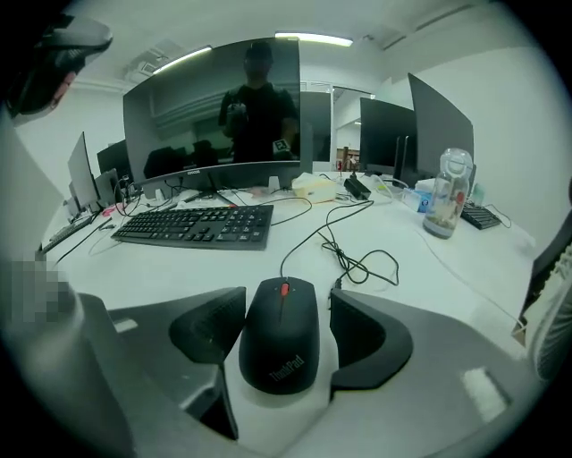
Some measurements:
### Depth of the monitor @ (223,106) from the viewer? No need to be exact.
26cm

### Depth of the keyboard @ (197,224) from the viewer? No need to be exact.
23cm

### Depth of the mouse @ (280,349) from the viewer? No need to be exact.
6cm

### Depth of the spot at pixel (403,227) from the viewer? No need to be exact.
25cm

### Depth of the spot at pixel (308,141) from the viewer? No need to be exact.
44cm

### Depth of the spot at pixel (339,236) from the viewer? No need to be exact.
23cm

### depth from camera for the spot at pixel (272,231)
No need to be exact.
25cm

